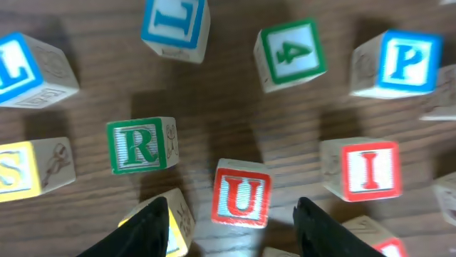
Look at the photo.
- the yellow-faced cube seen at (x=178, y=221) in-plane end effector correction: 2.7 cm to the left / 3.0 cm down
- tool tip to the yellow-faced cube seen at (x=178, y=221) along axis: 2.1 cm
